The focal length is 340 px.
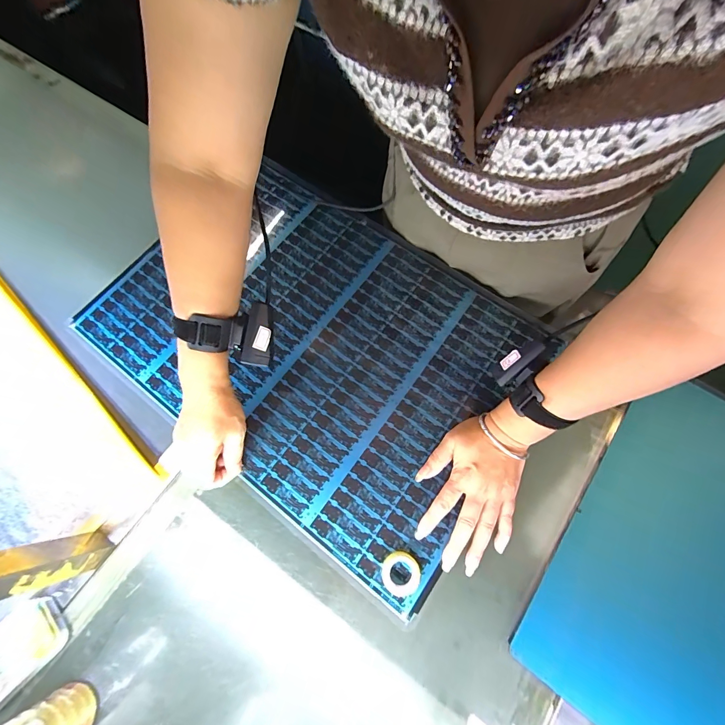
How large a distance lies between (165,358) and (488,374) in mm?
445

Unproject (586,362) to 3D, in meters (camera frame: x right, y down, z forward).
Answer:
(0.189, 0.000, 0.286)

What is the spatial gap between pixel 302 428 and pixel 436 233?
308 millimetres

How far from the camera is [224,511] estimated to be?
404mm

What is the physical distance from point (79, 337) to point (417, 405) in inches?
19.29

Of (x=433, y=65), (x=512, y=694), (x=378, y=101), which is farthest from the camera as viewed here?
(x=512, y=694)

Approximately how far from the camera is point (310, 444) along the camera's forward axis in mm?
427

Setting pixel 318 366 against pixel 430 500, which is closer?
pixel 430 500

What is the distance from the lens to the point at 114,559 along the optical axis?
0.39 meters

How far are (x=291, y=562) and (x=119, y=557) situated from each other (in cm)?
19.9

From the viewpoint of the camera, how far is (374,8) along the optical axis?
18.9cm

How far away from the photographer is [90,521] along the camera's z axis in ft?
1.32

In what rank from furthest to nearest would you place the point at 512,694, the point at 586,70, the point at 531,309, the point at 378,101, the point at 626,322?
the point at 531,309
the point at 512,694
the point at 626,322
the point at 378,101
the point at 586,70

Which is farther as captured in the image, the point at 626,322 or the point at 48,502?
the point at 48,502

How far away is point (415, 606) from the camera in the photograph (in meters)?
0.37

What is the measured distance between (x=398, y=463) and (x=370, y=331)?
18.1 cm

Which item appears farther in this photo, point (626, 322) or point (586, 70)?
point (626, 322)

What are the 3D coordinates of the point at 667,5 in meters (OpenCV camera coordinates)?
(0.122, -0.143, 0.135)

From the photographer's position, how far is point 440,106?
21.2 centimetres

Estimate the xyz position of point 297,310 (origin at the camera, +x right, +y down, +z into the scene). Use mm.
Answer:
(-93, -75, 490)

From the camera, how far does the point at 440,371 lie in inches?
18.12

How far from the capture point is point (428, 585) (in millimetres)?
376

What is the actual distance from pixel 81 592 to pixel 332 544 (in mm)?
285
